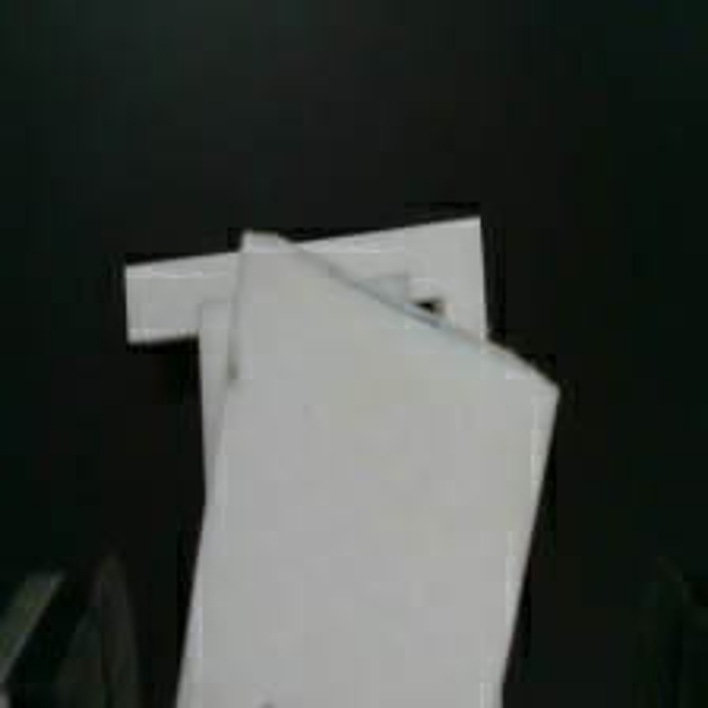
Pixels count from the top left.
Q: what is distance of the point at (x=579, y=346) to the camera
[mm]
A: I'd say 281 millimetres.
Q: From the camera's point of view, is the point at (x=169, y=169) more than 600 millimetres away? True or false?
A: false
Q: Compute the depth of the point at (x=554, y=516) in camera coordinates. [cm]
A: Somewhere near 28.0 centimetres.
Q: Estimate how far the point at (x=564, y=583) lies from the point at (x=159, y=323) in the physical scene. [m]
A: Just about 0.228 metres.
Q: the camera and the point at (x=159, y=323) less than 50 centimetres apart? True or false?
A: true
